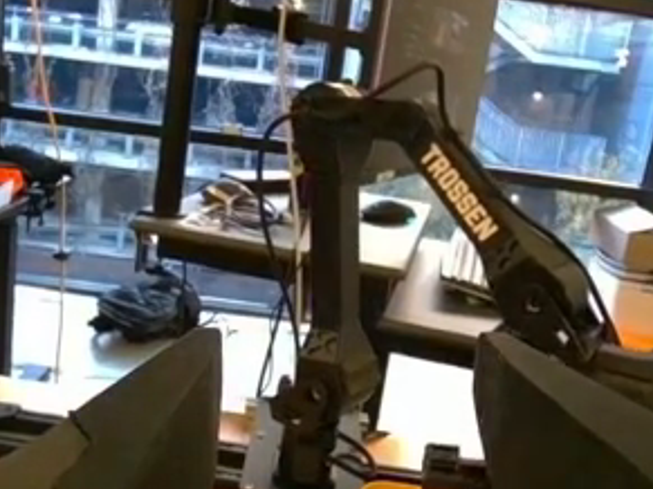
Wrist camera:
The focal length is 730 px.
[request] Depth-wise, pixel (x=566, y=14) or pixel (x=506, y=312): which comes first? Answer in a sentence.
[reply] The closer one is pixel (x=506, y=312).
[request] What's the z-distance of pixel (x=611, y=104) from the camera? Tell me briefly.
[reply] About 3.59 m.
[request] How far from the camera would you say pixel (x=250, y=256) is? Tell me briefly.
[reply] Depth: 1.21 m.
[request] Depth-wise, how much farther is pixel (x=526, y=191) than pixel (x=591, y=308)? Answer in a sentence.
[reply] It's 3.03 m deeper.
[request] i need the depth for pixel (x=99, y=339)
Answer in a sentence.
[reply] The camera is 3.01 m from pixel (x=99, y=339).
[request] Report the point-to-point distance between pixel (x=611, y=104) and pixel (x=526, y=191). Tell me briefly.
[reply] Roughly 0.58 m.
